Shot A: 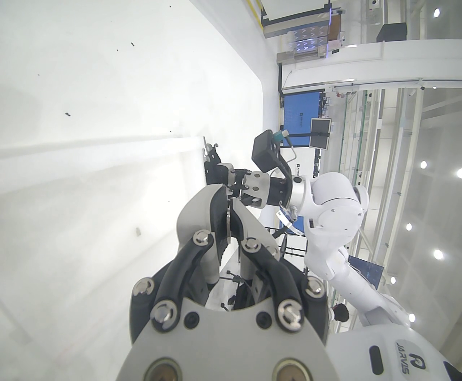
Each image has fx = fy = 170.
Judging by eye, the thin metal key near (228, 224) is 0.13 m from the camera.
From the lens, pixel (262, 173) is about 0.35 m away.
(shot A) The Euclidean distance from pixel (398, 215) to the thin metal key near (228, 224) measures 5.68 m.
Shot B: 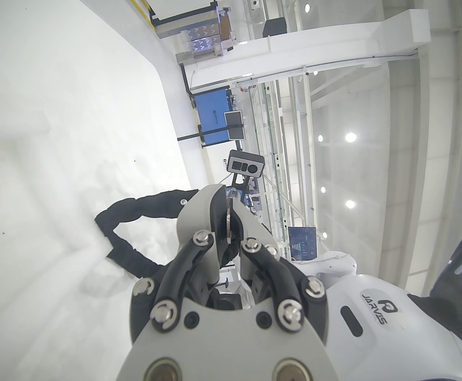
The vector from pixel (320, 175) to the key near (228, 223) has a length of 5.58 m.
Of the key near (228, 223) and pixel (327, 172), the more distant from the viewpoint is pixel (327, 172).
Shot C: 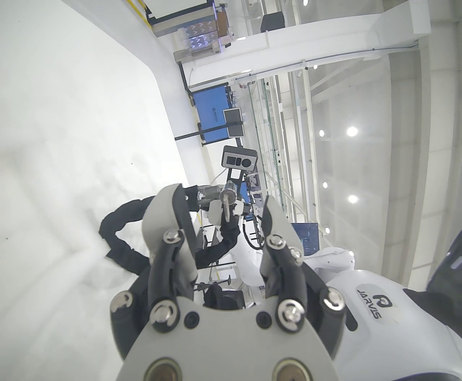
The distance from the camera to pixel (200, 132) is 2.73 m.
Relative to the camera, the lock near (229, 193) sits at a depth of 0.19 m.
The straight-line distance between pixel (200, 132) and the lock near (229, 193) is 2.76 m.
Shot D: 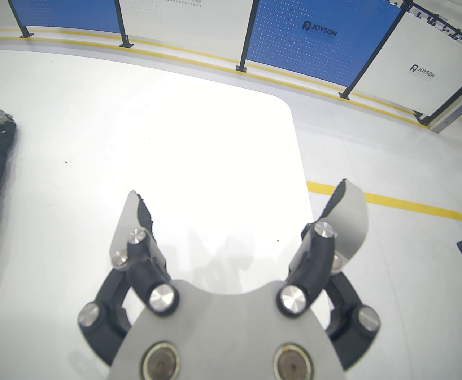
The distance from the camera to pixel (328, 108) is 2.05 m.
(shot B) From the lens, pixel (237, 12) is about 3.82 m away.
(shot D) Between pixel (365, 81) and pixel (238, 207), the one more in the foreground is pixel (238, 207).
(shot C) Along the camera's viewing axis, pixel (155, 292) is 0.07 m out.
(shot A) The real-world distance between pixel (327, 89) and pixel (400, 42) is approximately 1.49 m.
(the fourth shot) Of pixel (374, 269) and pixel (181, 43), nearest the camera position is pixel (374, 269).
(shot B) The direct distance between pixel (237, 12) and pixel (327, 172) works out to 4.58 m.
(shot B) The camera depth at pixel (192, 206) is 0.11 m.
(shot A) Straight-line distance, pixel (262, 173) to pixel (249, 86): 0.41 m.
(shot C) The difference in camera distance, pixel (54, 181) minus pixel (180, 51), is -3.52 m.
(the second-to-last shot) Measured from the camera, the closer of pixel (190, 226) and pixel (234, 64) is pixel (190, 226).
